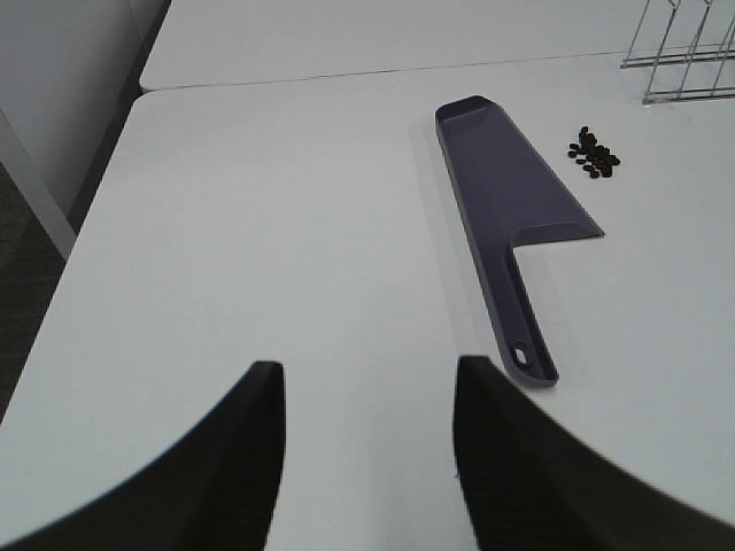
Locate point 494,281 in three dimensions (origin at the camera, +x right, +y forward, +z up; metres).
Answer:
(0.101, 0.445, -0.025)

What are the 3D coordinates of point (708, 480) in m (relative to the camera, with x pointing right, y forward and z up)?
(0.204, 0.340, -0.137)

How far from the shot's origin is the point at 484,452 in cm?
10.2

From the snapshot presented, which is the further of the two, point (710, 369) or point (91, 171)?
point (91, 171)

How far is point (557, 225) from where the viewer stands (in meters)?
0.487

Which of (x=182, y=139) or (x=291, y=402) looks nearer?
(x=291, y=402)

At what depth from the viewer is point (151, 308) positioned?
0.451m

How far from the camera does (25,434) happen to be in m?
0.386

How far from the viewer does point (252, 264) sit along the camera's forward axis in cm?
47.6

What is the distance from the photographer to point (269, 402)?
107 millimetres

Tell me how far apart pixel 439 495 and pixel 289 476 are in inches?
3.63

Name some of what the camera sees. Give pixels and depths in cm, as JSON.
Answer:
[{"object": "beans", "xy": [594, 154], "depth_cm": 54.6}]

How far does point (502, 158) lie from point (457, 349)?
0.226 m

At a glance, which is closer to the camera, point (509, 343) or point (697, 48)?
point (509, 343)

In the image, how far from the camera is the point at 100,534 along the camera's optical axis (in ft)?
0.205

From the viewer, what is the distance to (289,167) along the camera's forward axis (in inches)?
22.09

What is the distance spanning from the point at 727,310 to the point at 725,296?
13 mm

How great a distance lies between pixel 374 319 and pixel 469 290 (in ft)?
0.256
